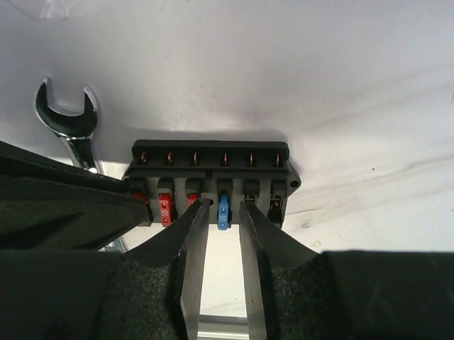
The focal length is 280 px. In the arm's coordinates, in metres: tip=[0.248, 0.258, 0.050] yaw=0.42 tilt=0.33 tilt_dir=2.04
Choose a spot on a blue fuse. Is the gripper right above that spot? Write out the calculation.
Blue fuse: at (224, 207)
Where the gripper would land: (219, 196)
Error right in the image ≈ 0.003 m
Error up in the image ≈ -0.005 m
Image right, in the arm's axes = (cos(yaw), sin(yaw)) = (cos(0.42), sin(0.42)) = (0.913, 0.408)
Image up, in the arm's axes = (-sin(yaw), cos(yaw)) = (-0.408, 0.913)
Move = error right × image right + error up × image up = 0.003 × (0.913, 0.408) + (-0.005) × (-0.408, 0.913) = (0.005, -0.003) m
New position = tip + move = (0.248, 0.258) + (0.005, -0.003) = (0.253, 0.255) m
Distance to move = √(0.005² + (-0.003)²) = 0.006 m
Lined up (within 0.02 m)? 0.006 < 0.02, so yes
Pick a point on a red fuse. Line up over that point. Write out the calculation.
Red fuse: at (166, 203)
Where the gripper would land: (219, 196)
Error right in the image ≈ -0.029 m
Error up in the image ≈ -0.002 m
Image right, in the arm's axes = (cos(yaw), sin(yaw)) = (cos(0.42), sin(0.42)) = (0.913, 0.408)
Image up, in the arm's axes = (-sin(yaw), cos(yaw)) = (-0.408, 0.913)
Move = error right × image right + error up × image up = -0.029 × (0.913, 0.408) + (-0.002) × (-0.408, 0.913) = (-0.026, -0.014) m
New position = tip + move = (0.248, 0.258) + (-0.026, -0.014) = (0.222, 0.244) m
Distance to move = √((-0.026)² + (-0.014)²) = 0.030 m
Lined up before moving (within 0.02 m)? 0.030 ≥ 0.02, so no
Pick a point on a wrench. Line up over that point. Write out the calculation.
Wrench: at (74, 130)
Where the gripper would land: (219, 196)
Error right in the image ≈ -0.084 m
Error up in the image ≈ 0.031 m
Image right, in the arm's axes = (cos(yaw), sin(yaw)) = (cos(0.42), sin(0.42)) = (0.913, 0.408)
Image up, in the arm's axes = (-sin(yaw), cos(yaw)) = (-0.408, 0.913)
Move = error right × image right + error up × image up = -0.084 × (0.913, 0.408) + 0.031 × (-0.408, 0.913) = (-0.089, -0.006) m
New position = tip + move = (0.248, 0.258) + (-0.089, -0.006) = (0.159, 0.252) m
Distance to move = √((-0.089)² + (-0.006)²) = 0.089 m
Lined up before moving (within 0.02 m)? 0.089 ≥ 0.02, so no
